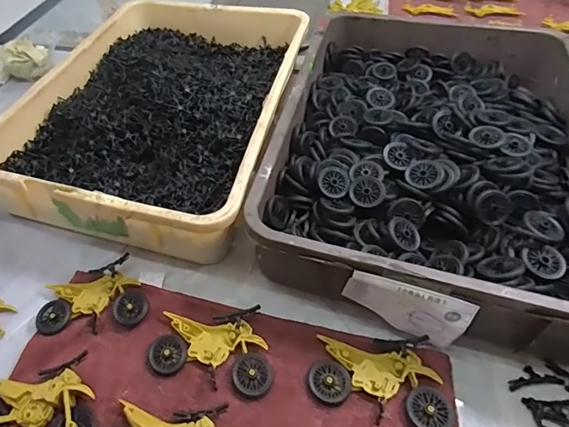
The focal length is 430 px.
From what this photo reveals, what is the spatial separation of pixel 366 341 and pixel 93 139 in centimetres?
43.7

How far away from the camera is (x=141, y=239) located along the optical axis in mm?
494

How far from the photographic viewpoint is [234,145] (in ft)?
1.902

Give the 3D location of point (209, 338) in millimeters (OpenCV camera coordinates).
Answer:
(-78, 124, 438)

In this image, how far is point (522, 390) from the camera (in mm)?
453

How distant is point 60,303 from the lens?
44.8 centimetres

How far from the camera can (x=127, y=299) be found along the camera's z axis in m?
0.453

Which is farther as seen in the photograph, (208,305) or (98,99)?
(98,99)

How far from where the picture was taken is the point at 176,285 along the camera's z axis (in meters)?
0.484

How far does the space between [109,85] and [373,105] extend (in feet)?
1.322

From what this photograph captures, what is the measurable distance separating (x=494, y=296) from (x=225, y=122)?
381 mm

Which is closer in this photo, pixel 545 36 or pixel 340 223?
pixel 340 223

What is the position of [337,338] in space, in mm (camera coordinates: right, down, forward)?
(47, 121, 455)

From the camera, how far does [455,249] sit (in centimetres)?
46.9

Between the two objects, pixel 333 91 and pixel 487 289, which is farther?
pixel 333 91

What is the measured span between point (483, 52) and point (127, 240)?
2.079 ft

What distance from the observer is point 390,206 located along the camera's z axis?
1.625 feet

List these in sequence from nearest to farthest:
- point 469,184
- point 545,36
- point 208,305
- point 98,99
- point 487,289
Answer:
point 487,289 → point 208,305 → point 469,184 → point 98,99 → point 545,36

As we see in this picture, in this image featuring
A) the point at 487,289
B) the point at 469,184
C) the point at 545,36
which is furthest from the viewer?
the point at 545,36

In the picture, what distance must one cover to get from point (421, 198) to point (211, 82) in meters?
0.348

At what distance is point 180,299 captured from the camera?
0.467m

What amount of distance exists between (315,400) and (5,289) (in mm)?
364

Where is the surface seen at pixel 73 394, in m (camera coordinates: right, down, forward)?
(-0.196, 0.168, 0.383)
